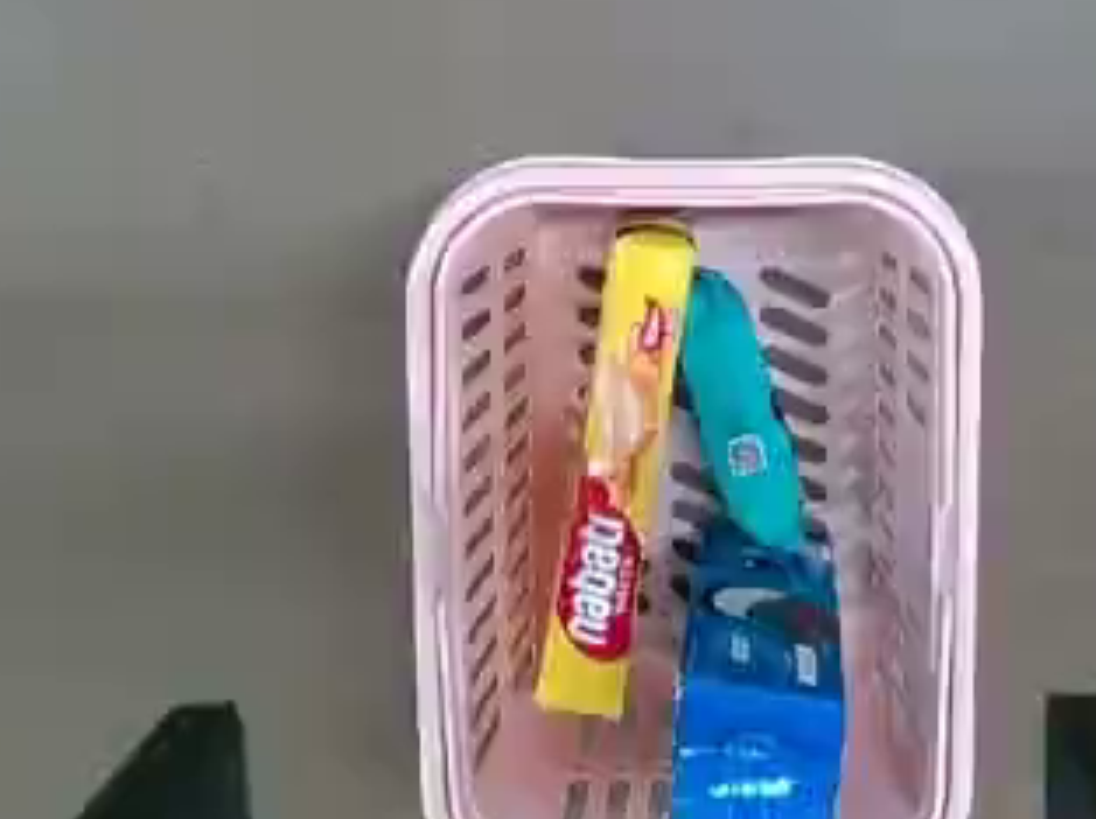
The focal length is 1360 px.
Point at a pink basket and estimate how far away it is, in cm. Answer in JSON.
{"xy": [849, 260], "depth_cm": 61.8}
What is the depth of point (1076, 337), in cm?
62.5
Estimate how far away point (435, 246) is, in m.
0.468
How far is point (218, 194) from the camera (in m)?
0.617
